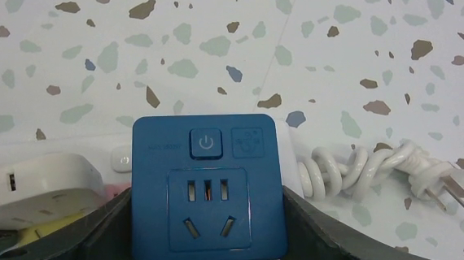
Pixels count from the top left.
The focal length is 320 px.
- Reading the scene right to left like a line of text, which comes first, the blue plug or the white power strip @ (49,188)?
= the blue plug
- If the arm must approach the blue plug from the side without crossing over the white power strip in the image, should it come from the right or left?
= right
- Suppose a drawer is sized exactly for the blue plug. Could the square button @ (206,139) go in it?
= yes
